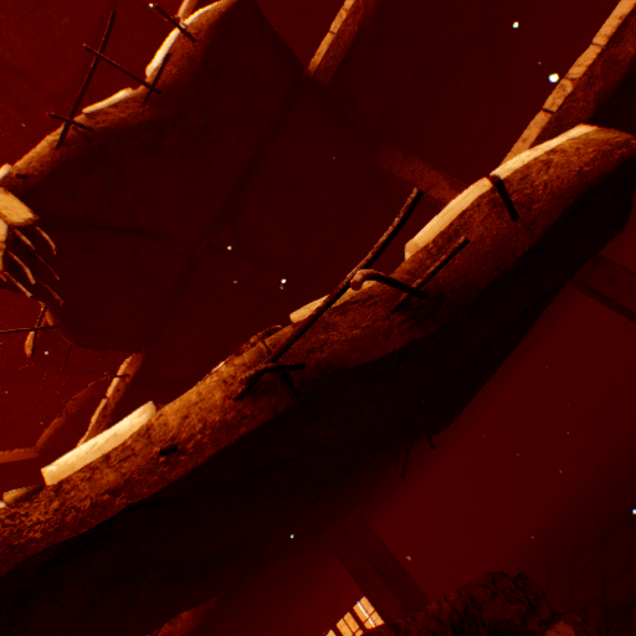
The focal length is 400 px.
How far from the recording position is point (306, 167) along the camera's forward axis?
18.5ft

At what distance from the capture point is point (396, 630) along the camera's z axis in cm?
216

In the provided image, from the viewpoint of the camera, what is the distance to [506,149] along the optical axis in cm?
910

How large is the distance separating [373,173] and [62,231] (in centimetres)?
480

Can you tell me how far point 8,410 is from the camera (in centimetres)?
1213

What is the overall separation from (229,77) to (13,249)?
101 inches

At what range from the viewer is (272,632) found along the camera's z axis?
985 centimetres

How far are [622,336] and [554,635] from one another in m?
10.7

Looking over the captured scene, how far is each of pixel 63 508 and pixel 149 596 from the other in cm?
187

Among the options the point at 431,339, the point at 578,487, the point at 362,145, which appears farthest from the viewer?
the point at 578,487

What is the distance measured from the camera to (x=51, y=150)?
123 inches

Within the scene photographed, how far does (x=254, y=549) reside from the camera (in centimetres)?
417

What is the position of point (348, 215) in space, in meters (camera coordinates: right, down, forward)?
(0.54, -1.82, 6.92)

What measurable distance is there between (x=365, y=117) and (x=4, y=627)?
5831 mm

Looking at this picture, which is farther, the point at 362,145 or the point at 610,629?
the point at 362,145

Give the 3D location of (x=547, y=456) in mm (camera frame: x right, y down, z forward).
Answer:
(6425, 3851, 11264)

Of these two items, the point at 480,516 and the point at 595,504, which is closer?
the point at 595,504

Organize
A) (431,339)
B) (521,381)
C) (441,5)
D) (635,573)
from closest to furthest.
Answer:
(431,339), (635,573), (441,5), (521,381)

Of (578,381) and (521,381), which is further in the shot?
(521,381)

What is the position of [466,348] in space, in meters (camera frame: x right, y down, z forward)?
(1.06, 0.21, 2.82)

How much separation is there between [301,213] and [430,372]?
13.3 ft

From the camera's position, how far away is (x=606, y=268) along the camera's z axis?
177 inches

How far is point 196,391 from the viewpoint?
177cm
